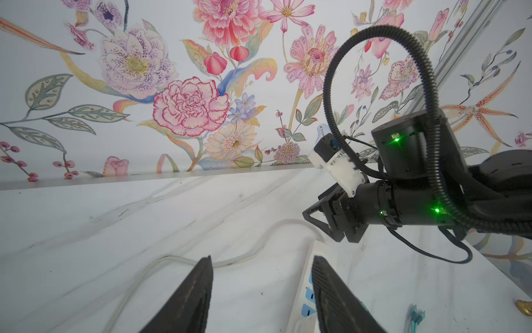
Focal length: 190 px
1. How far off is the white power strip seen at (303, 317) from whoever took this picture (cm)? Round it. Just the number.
30
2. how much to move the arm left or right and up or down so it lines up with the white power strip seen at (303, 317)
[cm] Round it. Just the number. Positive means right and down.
(6, 25)
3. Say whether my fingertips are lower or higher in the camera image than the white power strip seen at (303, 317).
higher
